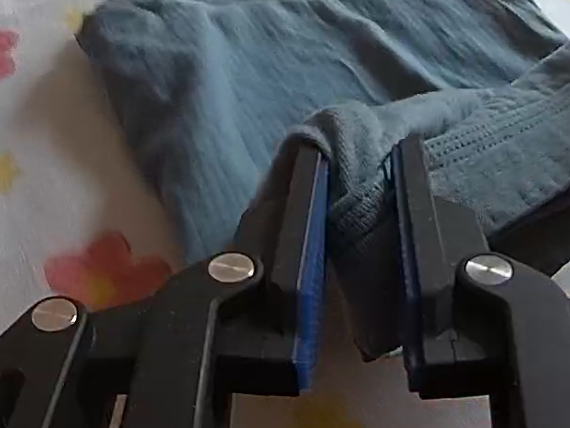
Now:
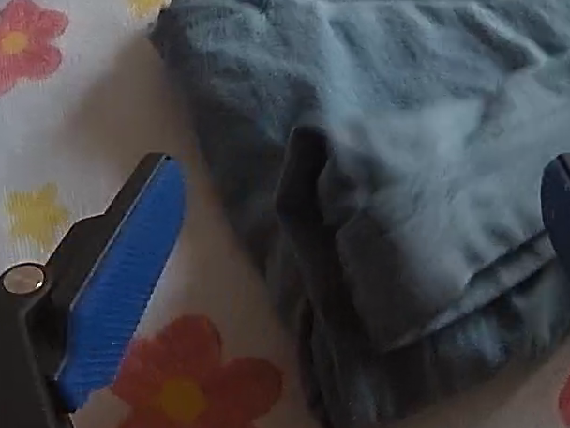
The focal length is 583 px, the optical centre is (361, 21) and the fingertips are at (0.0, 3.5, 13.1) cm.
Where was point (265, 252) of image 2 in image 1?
[158, 178]
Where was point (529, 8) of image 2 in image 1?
out of view
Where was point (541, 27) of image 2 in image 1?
[380, 9]
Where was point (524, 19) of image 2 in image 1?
[366, 3]
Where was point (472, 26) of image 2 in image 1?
[323, 13]
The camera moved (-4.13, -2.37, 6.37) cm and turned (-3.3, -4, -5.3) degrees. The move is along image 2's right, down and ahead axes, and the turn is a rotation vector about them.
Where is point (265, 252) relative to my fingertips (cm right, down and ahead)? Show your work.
Same point in image 1: (158, 178)
Lens distortion: significant, but it mostly cancels in the depth
Without the rotation = (158, 178) rotated by (3.3, 4, 5.3) degrees = (193, 123)
Shift in y = 123 − 252 = -129 px
Pixels from centre = 123 − 21 = 102 px
Depth = (focal length × move down − pixels from centre × move ahead) ÷ shift = (583 × (-2.37) − 102 × 6.37) ÷ (-129) = (-1381.71 − 649.74) ÷ (-129) = -2031.45 ÷ (-129) = 15.7 cm
Right of the camera ≈ -2.7 cm
Down from the camera ≈ 6.7 cm
From the fingertips = (right, down, depth) − fingertips = (-2.7, 6.7, 15.7) − (0.0, 3.5, 13.1) = (-2.7, 3.2, 2.6) cm
Would closing now pinch that exact spot? no
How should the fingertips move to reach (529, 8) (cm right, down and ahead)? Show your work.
Same point in image 1: out of view, so can't triangulate
Estimated depth ≈ 22.4 cm
Right of the camera ≈ 6.7 cm
Down from the camera ≈ -0.5 cm
From the fingertips = (right, down, depth) − fingertips = (6.7, -0.5, 22.4) − (0.0, 3.5, 13.1) = (6.7, -4.0, 9.3) cm
Would closing now pinch that exact spot? no
